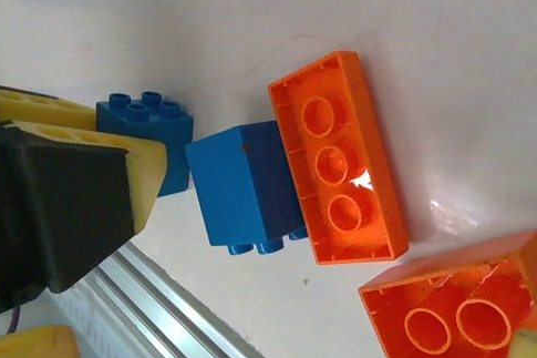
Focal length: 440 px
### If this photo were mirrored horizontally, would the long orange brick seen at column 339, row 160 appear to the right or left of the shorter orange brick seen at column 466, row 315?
Right

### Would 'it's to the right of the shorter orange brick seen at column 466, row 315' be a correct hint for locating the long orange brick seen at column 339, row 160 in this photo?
No

